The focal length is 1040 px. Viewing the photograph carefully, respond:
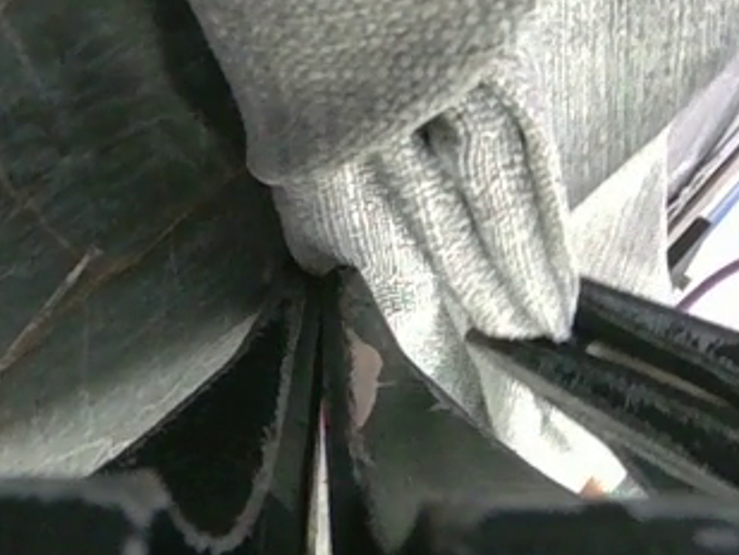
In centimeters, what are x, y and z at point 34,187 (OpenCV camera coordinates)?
(-3.0, -0.8, 9.0)

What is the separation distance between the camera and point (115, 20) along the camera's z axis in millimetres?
85

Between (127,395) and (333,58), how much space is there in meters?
0.058

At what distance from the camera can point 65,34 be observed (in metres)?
0.082

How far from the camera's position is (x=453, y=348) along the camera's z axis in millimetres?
141

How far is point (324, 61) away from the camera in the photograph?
8.9 centimetres

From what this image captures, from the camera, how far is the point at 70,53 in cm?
8.3

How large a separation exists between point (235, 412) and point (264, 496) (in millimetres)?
19

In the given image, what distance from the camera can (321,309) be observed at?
0.416ft

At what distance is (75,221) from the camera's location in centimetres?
9.8

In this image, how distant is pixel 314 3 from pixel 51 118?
0.024 meters

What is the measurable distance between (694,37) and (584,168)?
2.1 centimetres

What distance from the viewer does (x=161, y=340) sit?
0.126 m

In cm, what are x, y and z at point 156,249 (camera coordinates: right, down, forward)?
(-2.3, -0.3, 11.3)

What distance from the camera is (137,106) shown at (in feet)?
0.312

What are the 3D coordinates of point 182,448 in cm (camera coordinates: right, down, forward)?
(-1.6, 1.4, 8.7)
